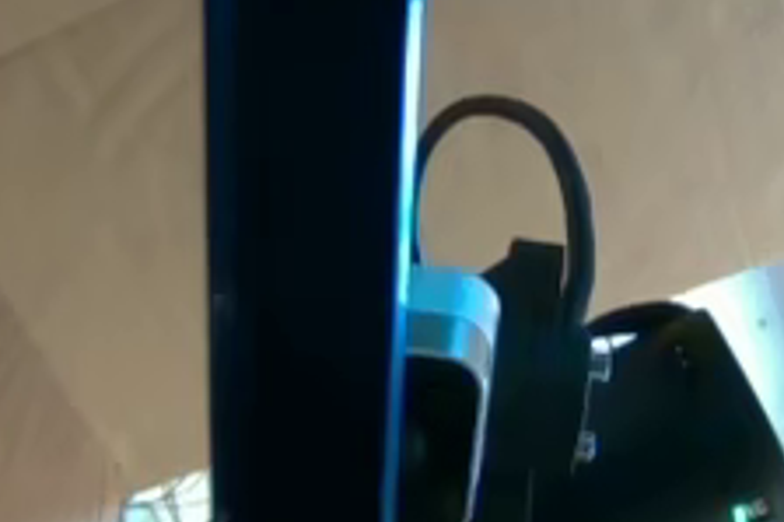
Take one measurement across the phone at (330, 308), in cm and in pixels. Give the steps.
True span ≈ 1.0 cm
Edges: (211, 308), (400, 308)
Span in the image = 400 - 211 = 189 px
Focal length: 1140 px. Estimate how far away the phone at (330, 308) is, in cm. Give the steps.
Depth = focal length · true span / span in the image = 1140 · 1.0 / 189 = 6.0 cm
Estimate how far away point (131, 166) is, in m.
0.928
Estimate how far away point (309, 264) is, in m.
0.060
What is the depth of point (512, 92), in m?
0.879
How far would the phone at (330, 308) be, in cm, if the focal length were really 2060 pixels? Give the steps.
Depth = focal length · true span / span in the image = 2060 · 1.0 / 189 = 10.9 cm
